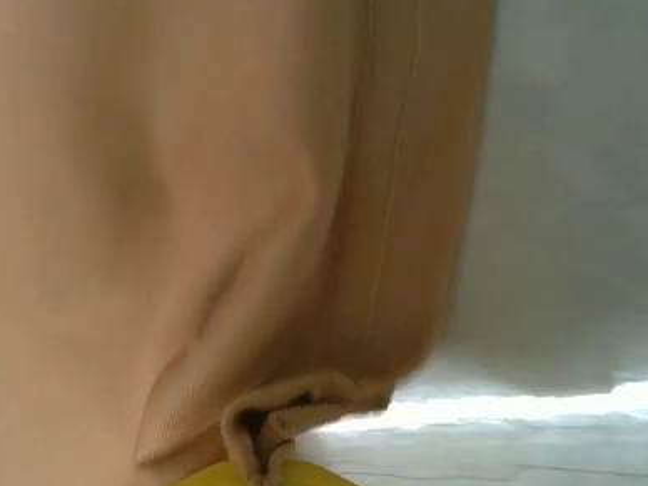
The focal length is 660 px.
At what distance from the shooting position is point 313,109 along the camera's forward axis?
0.296ft

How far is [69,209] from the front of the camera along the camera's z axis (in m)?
0.112

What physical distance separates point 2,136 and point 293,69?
0.189ft

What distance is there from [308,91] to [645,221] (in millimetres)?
46

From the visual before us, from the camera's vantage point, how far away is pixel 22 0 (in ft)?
0.323

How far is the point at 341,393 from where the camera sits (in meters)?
0.101

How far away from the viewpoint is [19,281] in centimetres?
12.3

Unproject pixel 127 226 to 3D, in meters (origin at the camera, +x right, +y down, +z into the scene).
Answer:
(-0.034, -0.003, 0.110)

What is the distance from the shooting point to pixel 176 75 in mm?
98

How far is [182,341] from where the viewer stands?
113 millimetres

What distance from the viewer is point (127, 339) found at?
0.391 feet

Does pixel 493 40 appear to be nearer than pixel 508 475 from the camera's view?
Yes

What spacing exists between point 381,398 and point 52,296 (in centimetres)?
6.5

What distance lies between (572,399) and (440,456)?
2.5cm

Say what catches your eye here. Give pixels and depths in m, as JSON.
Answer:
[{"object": "thin tan-orange t-shirt", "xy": [60, 152], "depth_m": 0.108}]

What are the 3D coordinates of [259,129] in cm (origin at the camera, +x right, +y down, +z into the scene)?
(-0.9, -1.6, 9.4)

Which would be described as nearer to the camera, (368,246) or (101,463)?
(368,246)

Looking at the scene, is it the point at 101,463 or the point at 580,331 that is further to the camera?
the point at 101,463
